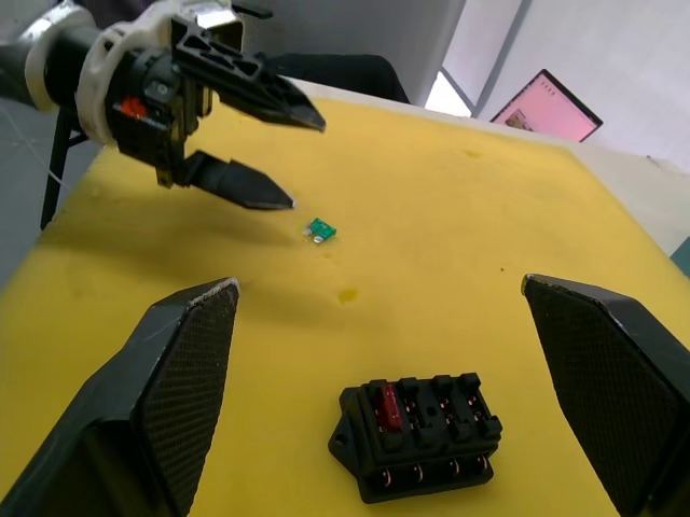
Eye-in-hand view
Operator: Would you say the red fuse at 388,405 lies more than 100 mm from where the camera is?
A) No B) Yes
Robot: B) Yes
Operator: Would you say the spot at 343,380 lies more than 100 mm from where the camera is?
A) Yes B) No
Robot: A) Yes
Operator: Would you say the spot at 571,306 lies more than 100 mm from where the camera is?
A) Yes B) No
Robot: B) No
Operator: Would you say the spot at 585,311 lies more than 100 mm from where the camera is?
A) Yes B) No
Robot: B) No
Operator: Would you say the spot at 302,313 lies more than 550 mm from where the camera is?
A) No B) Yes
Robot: A) No
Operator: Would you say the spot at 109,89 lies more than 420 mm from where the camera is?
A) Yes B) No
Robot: B) No
